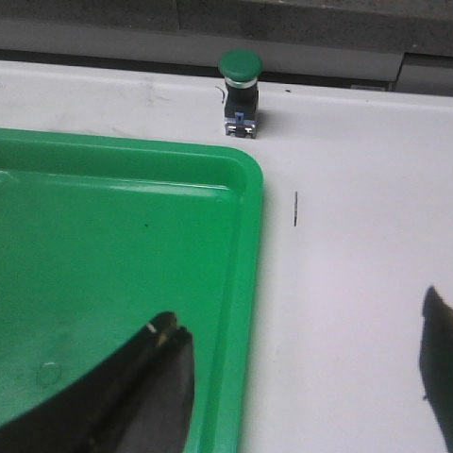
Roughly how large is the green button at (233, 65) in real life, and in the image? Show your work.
Actual span: about 3.7 cm
Opposite edges: (218, 65), (261, 65)
Span in the image = 261 - 218 = 43 px
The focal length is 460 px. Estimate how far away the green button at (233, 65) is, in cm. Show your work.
Depth = focal length * actual span / span in the image = 460 * 3.7 / 43 = 39.6 cm
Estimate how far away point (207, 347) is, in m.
0.333
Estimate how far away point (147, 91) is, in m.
0.483
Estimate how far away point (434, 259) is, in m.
0.394
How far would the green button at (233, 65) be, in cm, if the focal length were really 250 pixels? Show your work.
Depth = focal length * actual span / span in the image = 250 * 3.7 / 43 = 21.5 cm
